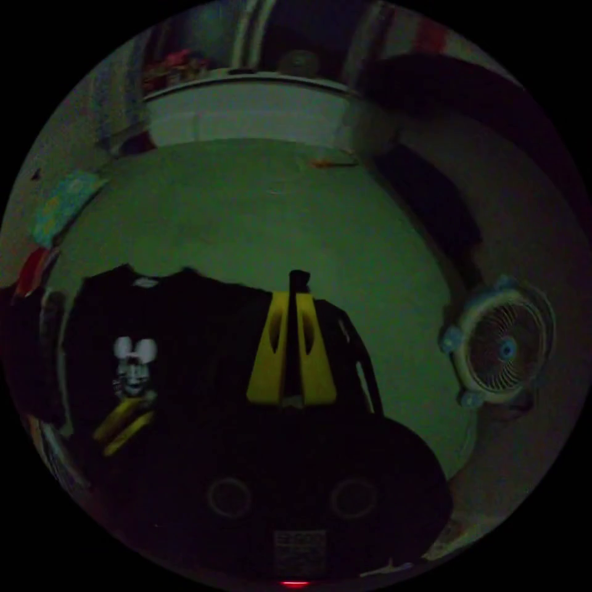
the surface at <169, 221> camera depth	56 cm
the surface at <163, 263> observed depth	48 cm
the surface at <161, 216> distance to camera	57 cm
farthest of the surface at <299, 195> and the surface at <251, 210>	the surface at <299, 195>
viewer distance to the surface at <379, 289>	56 cm
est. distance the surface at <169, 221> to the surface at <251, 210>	36 cm
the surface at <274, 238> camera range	58 cm
